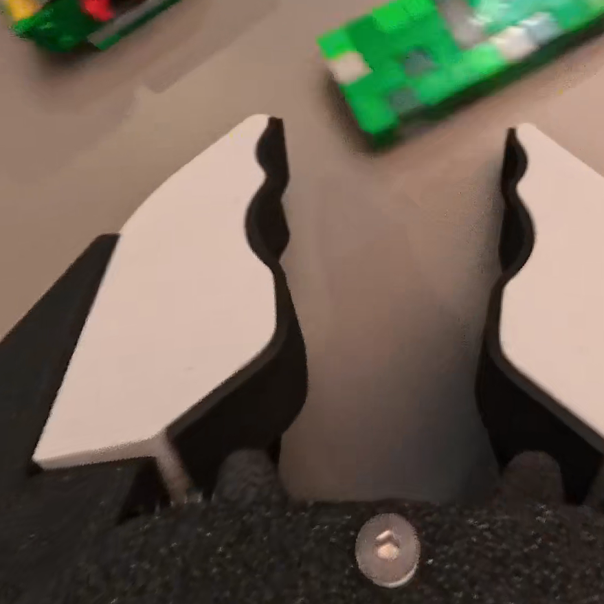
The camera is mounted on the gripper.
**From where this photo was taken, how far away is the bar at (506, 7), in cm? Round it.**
About 12 centimeters.

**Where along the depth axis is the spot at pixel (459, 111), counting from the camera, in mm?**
About 143 millimeters.

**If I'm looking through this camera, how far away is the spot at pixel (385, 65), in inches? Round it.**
About 5 inches.

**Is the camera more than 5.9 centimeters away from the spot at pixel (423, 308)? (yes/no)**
Yes.

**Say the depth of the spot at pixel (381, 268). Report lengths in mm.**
About 149 millimeters.

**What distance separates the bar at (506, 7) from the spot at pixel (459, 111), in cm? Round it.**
About 3 centimeters.

